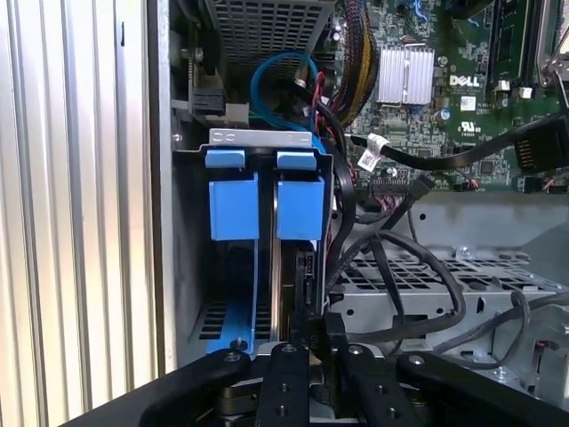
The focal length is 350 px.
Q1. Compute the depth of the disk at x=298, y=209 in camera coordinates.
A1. The camera is 15.5 cm from the disk at x=298, y=209.

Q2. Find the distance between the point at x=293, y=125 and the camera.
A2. 20.3 cm.

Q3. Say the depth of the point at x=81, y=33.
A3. Maybe 28.1 cm.

